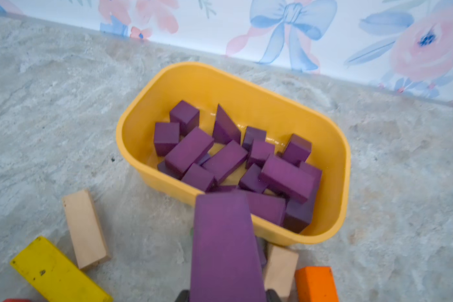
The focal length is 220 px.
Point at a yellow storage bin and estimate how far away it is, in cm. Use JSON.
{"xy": [195, 83], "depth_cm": 29.3}
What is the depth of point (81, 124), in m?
0.286
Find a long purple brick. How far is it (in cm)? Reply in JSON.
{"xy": [227, 295], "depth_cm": 8.6}
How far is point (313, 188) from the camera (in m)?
0.258
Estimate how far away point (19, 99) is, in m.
0.287
